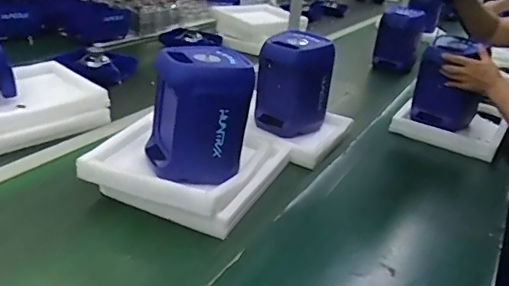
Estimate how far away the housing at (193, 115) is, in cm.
94.7
